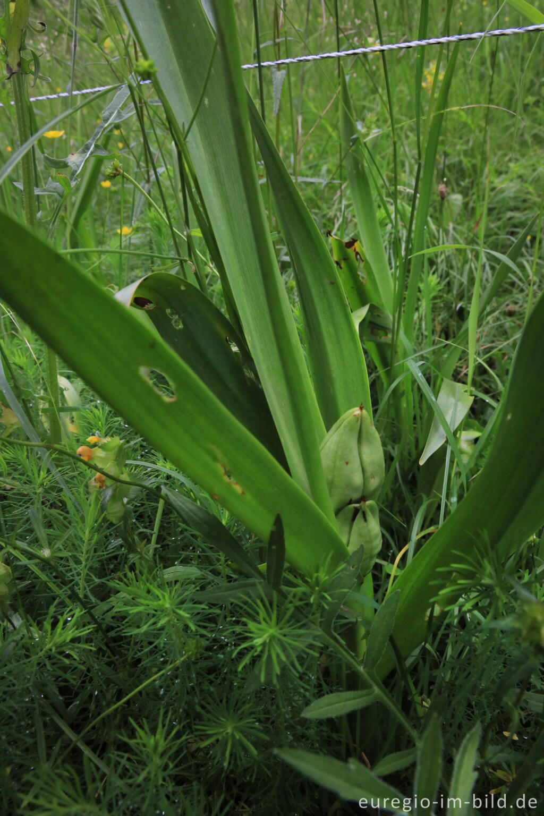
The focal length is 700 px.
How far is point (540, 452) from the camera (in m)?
0.244
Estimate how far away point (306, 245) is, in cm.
32.8
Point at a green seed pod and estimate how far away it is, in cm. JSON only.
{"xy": [343, 460], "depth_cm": 29.1}
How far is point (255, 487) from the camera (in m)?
0.246
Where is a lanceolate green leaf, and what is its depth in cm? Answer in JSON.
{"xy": [317, 293], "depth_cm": 33.1}
